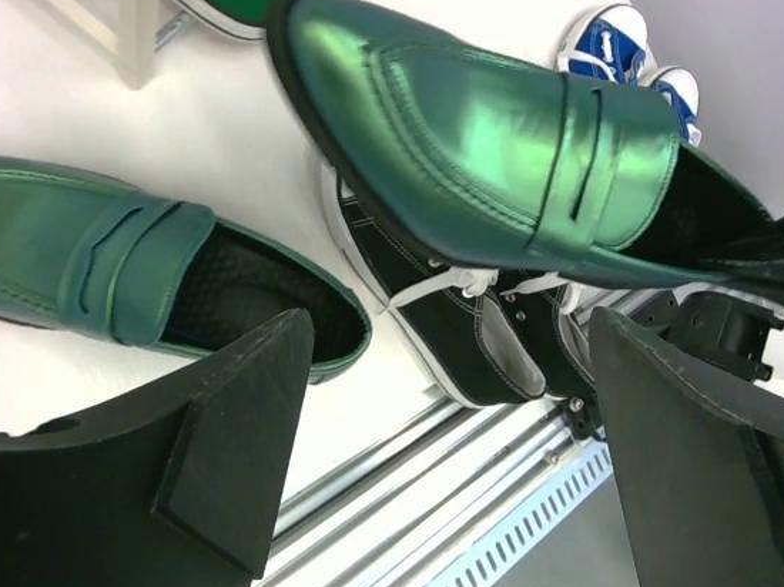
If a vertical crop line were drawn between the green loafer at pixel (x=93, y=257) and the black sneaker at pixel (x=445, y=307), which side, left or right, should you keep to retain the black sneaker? Right
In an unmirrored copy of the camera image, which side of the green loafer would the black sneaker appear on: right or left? Right
